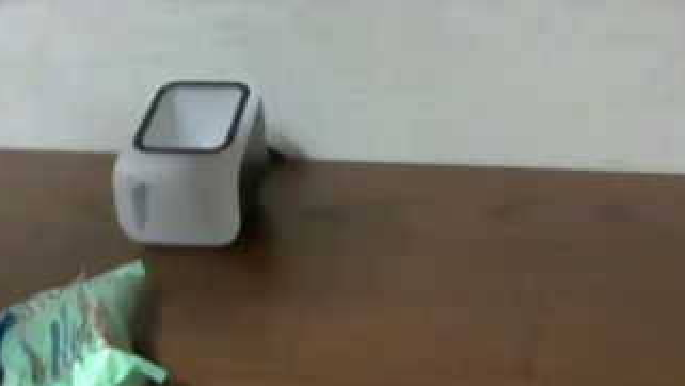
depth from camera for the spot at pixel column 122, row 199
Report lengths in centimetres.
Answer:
50.2 cm.
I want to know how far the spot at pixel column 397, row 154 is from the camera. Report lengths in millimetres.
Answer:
620 mm.
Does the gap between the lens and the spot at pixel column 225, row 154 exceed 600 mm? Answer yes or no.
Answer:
No.
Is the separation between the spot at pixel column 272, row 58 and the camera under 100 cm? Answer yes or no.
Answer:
Yes.
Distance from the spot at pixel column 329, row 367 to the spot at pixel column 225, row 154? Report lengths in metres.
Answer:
0.179 m.
